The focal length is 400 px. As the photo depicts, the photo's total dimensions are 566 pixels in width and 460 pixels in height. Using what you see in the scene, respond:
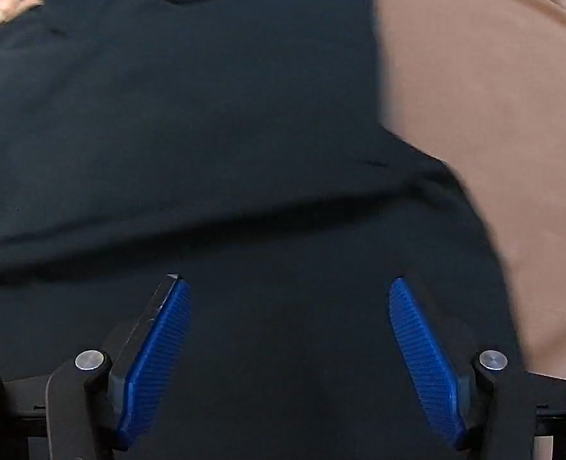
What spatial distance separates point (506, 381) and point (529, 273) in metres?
0.127

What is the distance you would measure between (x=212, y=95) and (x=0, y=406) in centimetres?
21.7

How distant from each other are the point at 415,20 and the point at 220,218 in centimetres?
22.6

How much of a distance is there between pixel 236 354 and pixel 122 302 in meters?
0.061

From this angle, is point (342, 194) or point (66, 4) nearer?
point (342, 194)

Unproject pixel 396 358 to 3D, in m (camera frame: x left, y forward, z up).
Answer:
(-0.045, 0.152, -0.053)

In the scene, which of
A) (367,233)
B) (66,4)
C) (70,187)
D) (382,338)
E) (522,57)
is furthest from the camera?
(66,4)

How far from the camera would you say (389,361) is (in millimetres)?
151

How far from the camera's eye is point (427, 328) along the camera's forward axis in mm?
88

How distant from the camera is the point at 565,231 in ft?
0.580

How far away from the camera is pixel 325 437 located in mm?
140

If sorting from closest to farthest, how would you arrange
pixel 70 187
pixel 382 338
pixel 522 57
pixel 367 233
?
1. pixel 382 338
2. pixel 367 233
3. pixel 70 187
4. pixel 522 57

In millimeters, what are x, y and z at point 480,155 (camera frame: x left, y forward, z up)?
(-114, 206, 41)

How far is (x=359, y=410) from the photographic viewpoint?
0.471ft

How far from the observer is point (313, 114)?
0.730 ft

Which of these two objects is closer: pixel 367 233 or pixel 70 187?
pixel 367 233

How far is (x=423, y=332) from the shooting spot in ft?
0.288

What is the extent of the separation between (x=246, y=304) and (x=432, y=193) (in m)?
0.101

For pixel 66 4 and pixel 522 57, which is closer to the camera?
pixel 522 57

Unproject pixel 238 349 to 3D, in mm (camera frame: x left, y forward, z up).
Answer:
(19, 163, -51)

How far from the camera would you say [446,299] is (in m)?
0.160

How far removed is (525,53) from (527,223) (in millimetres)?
161

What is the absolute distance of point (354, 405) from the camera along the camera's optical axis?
0.476ft
